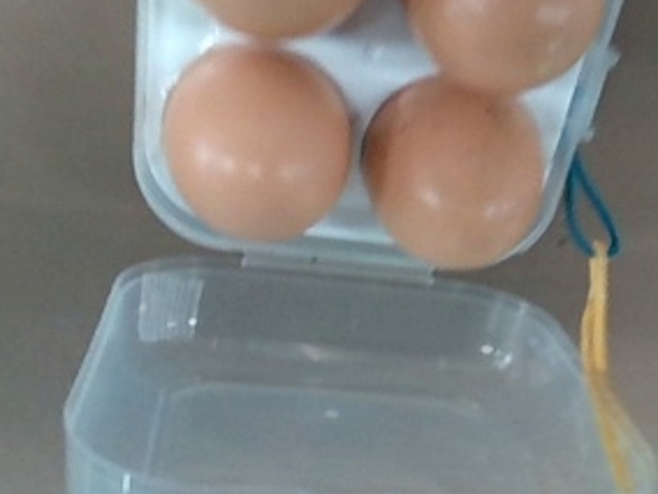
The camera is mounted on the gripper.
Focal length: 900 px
> Find the distance between the eggs located at (353, 47) and the camera.
approx. 19.9 cm
> I'd like the distance from the camera to the spot at (557, 455).
approx. 18.9 cm
> Estimate the distance from the camera to the spot at (439, 448).
approx. 20.7 cm
> Taking depth into account, what's the distance between the spot at (466, 346) and the eggs located at (353, 47)?
approx. 7.9 cm
